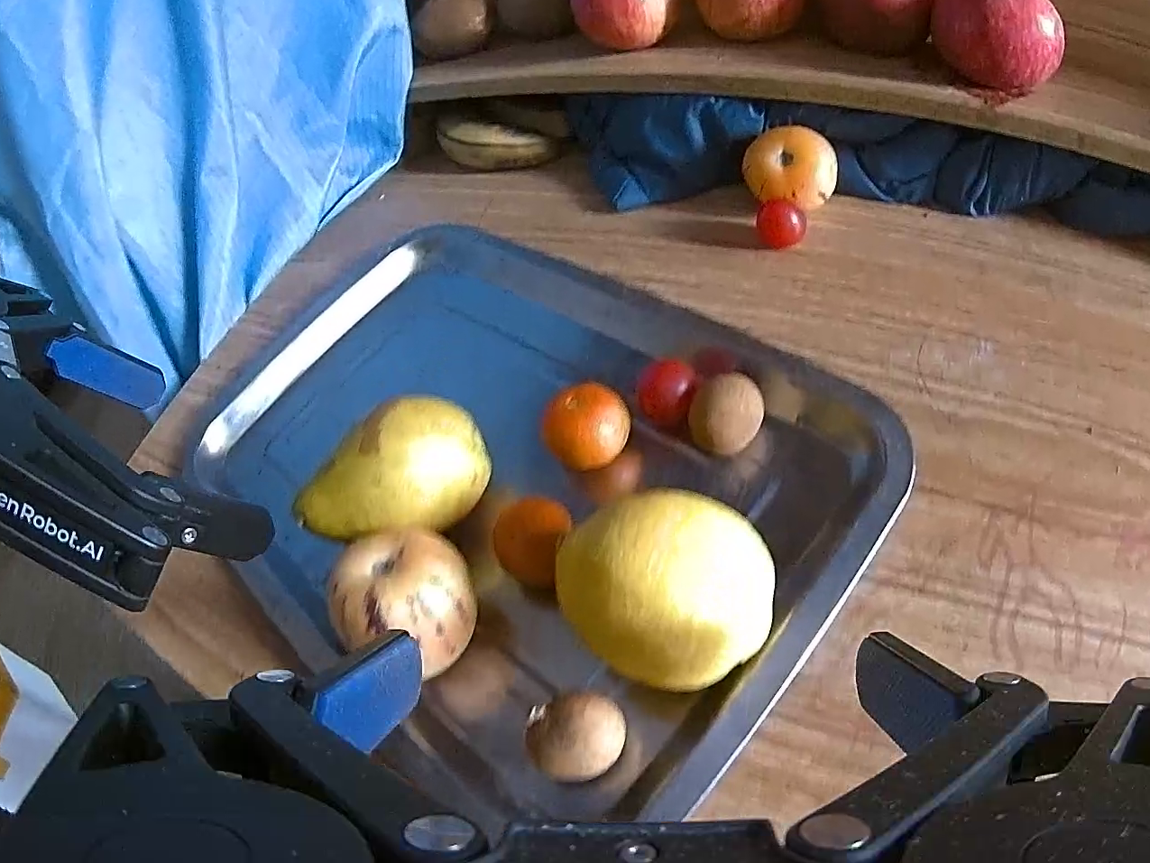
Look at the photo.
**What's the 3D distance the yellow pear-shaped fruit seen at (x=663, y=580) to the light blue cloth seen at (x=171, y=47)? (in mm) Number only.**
407

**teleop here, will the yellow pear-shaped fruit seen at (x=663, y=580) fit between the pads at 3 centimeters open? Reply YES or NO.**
NO

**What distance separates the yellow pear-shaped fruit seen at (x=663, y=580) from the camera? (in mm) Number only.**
173

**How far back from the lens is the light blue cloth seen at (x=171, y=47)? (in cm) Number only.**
26

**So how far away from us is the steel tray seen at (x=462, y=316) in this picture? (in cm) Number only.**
32

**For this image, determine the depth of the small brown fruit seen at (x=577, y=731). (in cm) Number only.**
18

